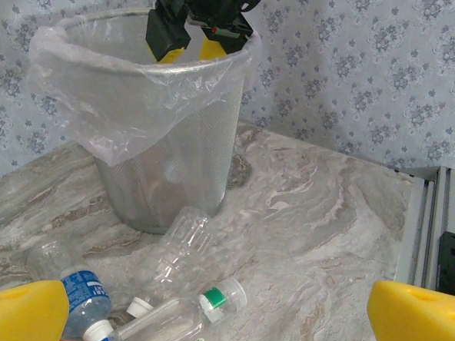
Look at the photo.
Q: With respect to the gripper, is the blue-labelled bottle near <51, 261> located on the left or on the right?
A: left
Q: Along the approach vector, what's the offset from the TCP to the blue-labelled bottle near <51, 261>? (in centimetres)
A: approx. 22.7 cm
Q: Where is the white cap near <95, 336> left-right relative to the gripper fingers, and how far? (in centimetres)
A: left by 13.1 cm
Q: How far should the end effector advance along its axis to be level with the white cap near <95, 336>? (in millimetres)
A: approx. 153 mm
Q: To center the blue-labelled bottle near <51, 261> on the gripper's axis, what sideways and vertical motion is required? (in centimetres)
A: left by 20.7 cm; down by 17.8 cm
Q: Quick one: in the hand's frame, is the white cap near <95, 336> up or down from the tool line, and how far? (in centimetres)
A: down by 21.8 cm
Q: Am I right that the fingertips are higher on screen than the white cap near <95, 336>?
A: yes
